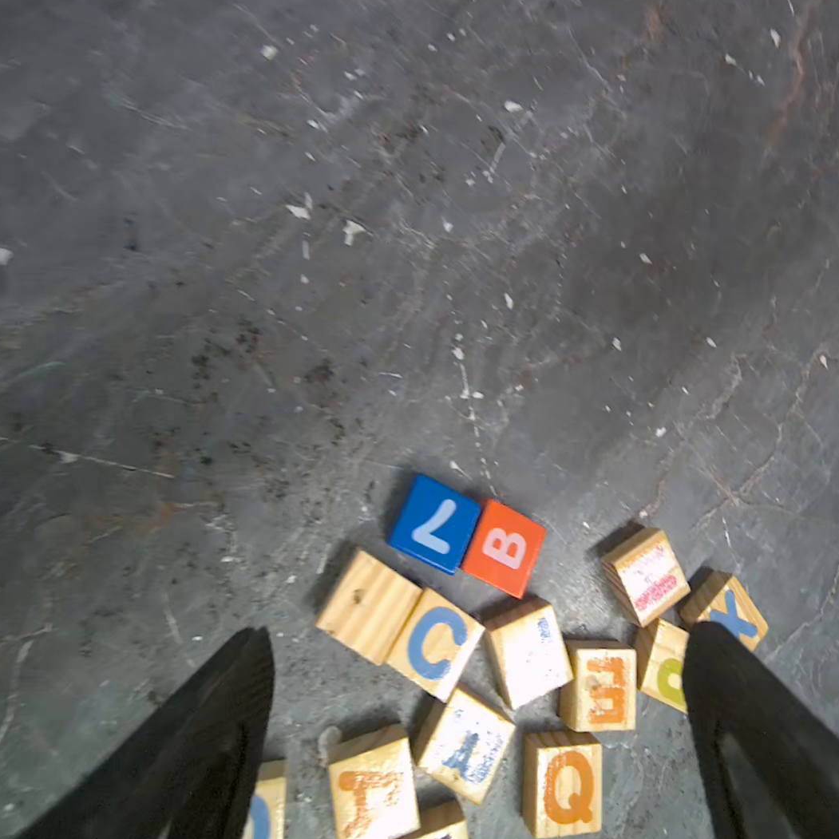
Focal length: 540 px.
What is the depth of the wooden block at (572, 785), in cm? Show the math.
Actual span: about 3.3 cm
Opposite edges: (523, 784), (602, 786)
Span in the image = sqrt((602 - 523)^2 + (786 - 784)^2) = 79 px
Distance from the camera = focal length * actual span / span in the image = 540 * 3.3 / 79 = 22.6 cm
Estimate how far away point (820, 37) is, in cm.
37.3
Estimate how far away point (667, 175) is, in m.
0.309
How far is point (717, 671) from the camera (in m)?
0.085
